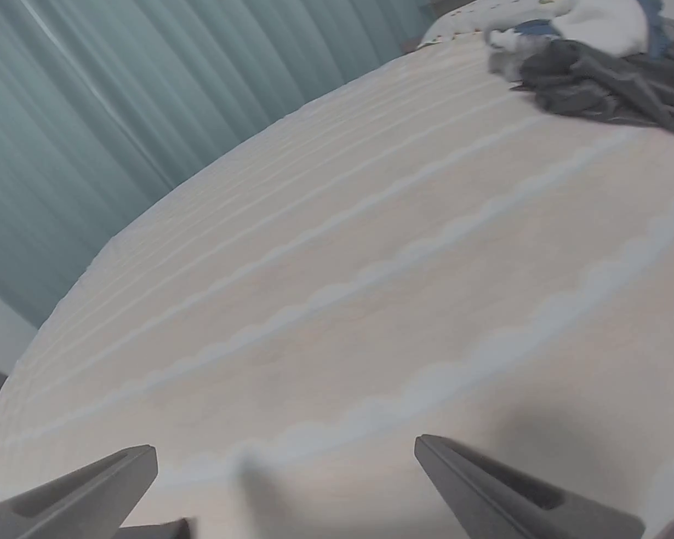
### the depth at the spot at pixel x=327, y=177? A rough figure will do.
30 cm

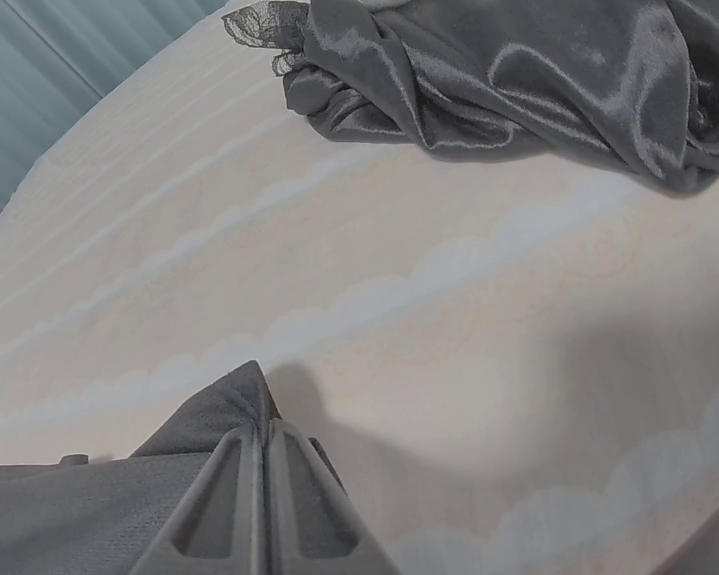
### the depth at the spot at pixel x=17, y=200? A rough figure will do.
60 cm

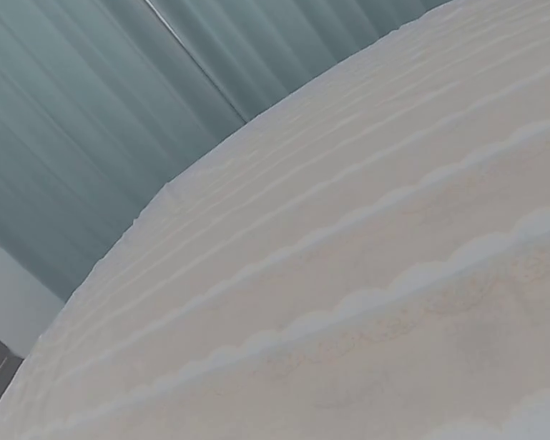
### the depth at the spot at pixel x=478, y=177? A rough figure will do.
18 cm

